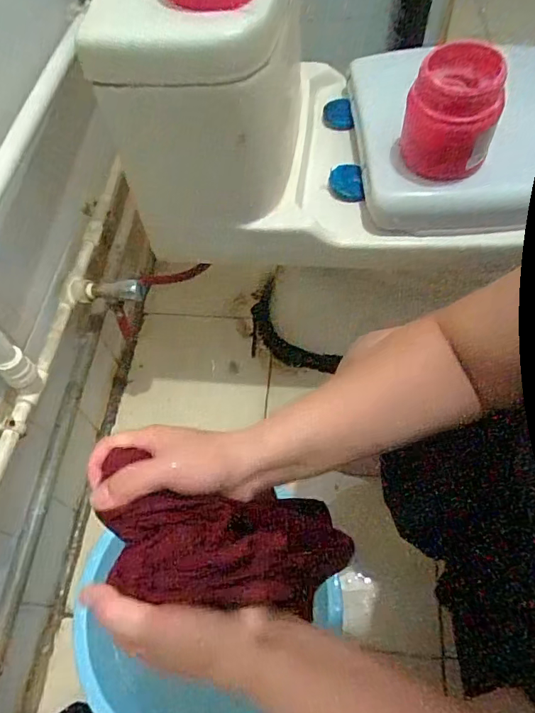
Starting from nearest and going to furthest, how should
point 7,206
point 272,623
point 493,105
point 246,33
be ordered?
point 272,623 → point 246,33 → point 493,105 → point 7,206

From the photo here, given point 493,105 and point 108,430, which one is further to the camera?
point 108,430

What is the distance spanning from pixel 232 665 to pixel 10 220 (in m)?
0.770

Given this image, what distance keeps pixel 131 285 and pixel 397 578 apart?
1.972ft

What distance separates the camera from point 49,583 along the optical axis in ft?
2.544

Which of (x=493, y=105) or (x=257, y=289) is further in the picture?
(x=257, y=289)

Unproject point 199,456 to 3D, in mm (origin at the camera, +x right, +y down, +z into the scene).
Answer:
(-48, 71, 339)

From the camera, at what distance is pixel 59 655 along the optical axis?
74.8 centimetres

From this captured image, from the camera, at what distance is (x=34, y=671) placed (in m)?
0.717

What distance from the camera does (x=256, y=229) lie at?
59.7 centimetres

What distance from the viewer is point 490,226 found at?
22.53 inches

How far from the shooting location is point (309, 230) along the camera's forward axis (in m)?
0.595

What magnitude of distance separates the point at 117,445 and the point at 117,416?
0.653 metres

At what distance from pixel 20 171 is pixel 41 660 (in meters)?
0.758

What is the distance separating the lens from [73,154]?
761 millimetres

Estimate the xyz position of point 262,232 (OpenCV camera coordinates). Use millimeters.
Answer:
(-6, -157, 599)

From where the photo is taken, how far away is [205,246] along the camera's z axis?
2.127ft

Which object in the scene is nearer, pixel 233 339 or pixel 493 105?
pixel 493 105

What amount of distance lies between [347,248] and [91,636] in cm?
60.2

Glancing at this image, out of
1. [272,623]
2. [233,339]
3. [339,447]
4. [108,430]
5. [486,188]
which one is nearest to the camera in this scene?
[272,623]

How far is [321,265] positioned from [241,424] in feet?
1.404

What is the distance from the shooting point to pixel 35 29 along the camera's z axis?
31.50 inches
